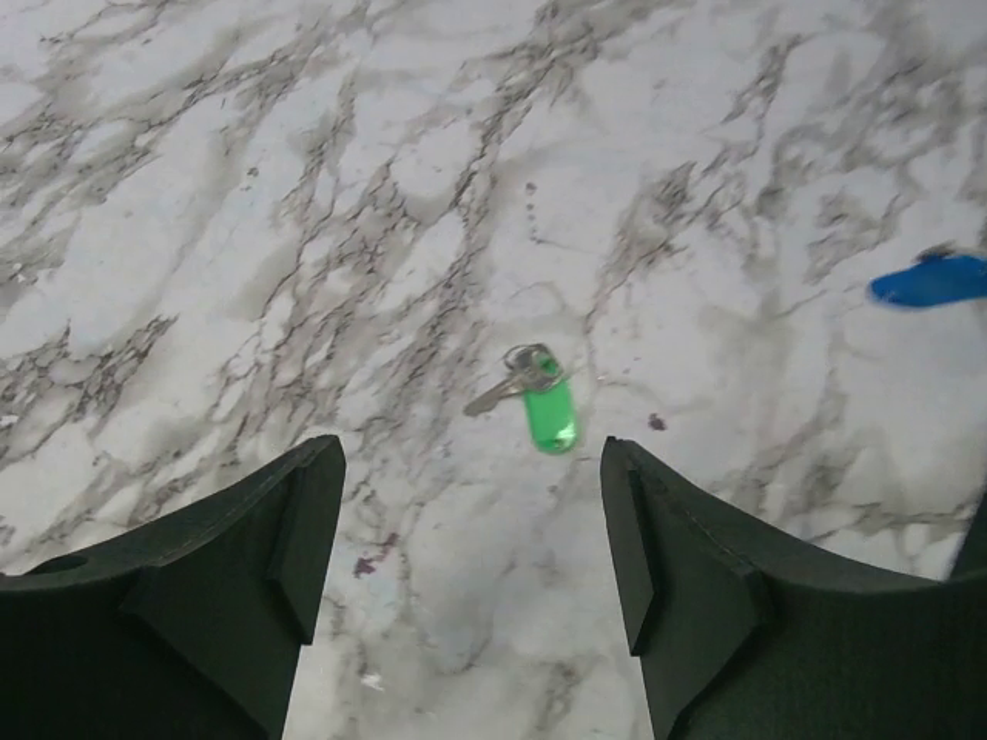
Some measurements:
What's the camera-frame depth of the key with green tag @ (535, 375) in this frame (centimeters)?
Approx. 30.5 cm.
